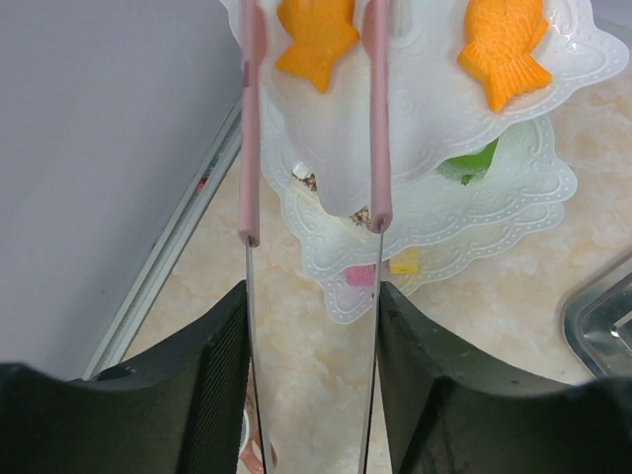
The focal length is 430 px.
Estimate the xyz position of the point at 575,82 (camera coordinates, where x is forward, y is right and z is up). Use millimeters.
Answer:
(185, 113, 67)

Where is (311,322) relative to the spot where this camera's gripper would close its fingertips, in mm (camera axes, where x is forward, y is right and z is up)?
(294, -4, -69)

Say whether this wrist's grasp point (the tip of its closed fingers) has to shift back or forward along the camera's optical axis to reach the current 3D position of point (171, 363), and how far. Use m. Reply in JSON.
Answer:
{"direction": "back", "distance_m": 0.070}

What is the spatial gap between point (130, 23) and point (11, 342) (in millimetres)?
306

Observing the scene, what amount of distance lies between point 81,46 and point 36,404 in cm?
35.7

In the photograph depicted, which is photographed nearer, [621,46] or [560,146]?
[621,46]

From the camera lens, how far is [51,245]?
38.3 cm

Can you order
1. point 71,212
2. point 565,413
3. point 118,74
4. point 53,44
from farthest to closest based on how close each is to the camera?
point 71,212 → point 118,74 → point 53,44 → point 565,413

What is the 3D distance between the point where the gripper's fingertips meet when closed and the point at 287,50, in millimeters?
122

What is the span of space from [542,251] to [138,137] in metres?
0.41

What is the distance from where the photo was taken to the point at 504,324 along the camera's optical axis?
414mm

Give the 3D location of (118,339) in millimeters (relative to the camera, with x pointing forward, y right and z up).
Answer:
(477, -222, -115)

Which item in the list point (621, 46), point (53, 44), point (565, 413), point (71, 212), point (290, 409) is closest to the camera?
point (565, 413)

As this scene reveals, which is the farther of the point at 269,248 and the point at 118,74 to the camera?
the point at 269,248

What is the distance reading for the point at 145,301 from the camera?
479 millimetres

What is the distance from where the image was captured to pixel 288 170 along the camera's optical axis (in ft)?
1.02

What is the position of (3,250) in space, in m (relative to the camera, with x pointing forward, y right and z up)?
(0.339, -0.251, -0.011)

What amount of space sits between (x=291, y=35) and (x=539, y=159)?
0.19 m

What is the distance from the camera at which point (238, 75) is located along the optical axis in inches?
20.22

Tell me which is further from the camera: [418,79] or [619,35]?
[619,35]

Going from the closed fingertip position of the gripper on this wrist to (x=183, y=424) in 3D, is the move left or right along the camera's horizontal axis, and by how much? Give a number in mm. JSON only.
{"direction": "left", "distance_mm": 20}

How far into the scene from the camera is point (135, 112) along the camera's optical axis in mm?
398

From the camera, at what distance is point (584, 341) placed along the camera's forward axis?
0.40 metres

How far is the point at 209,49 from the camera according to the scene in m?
0.45

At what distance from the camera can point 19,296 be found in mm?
376

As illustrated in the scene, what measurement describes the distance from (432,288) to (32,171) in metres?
0.37
